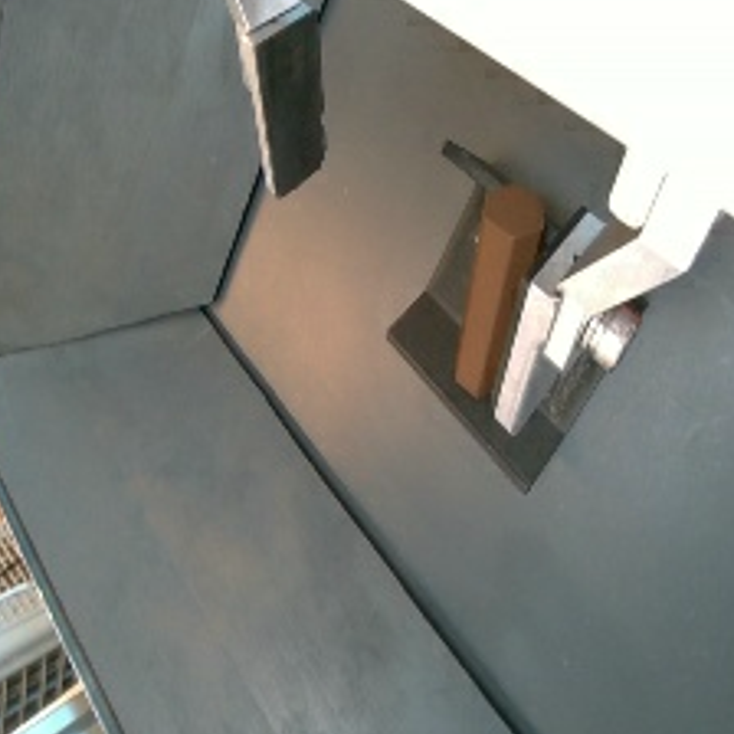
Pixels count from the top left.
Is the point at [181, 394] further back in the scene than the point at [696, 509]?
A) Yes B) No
A
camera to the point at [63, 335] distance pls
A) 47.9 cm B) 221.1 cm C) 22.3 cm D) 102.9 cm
A
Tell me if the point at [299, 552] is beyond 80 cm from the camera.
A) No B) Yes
A
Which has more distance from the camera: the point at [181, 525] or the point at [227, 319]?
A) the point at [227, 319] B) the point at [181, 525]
A
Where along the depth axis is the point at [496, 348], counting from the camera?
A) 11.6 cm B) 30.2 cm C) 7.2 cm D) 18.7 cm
B
